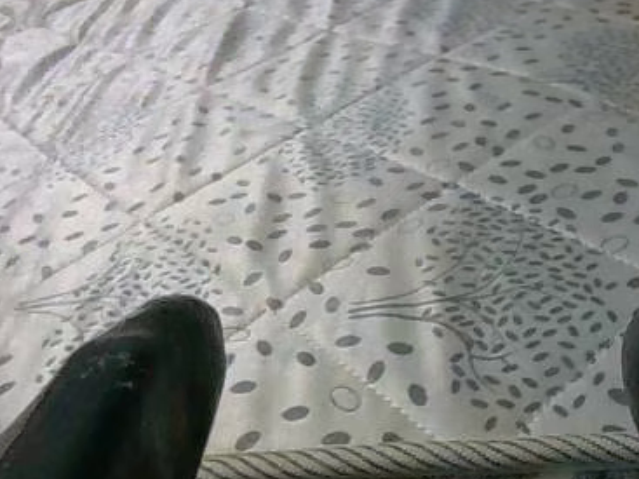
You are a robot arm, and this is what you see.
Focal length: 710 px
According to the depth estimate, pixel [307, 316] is 256 mm from the camera.
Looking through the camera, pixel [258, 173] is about 345 mm away.
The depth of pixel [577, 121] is 322 mm.
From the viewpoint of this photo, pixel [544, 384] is 207 mm away.
